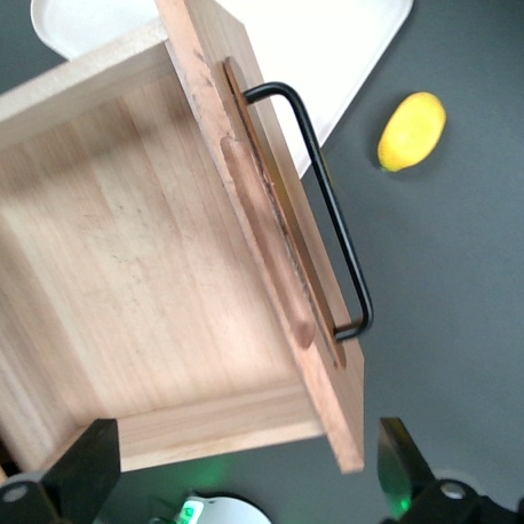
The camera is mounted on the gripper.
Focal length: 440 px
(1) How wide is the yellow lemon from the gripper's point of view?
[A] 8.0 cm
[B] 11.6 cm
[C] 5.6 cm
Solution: C
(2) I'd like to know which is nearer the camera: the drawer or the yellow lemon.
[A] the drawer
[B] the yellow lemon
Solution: A
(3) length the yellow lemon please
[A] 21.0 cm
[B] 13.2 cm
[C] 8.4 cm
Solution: C
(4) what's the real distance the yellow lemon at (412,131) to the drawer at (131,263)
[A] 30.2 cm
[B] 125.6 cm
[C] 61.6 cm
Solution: A
